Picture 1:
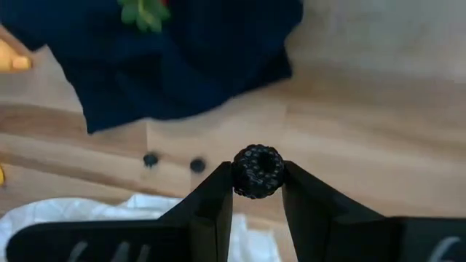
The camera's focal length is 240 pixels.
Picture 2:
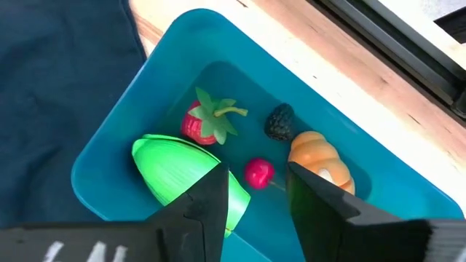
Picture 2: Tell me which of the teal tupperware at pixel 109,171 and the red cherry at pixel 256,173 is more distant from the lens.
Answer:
The red cherry lies farther out.
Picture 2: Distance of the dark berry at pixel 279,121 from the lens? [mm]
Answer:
167 mm from the camera.
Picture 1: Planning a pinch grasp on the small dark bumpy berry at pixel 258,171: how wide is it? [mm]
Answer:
Around 21 mm across.
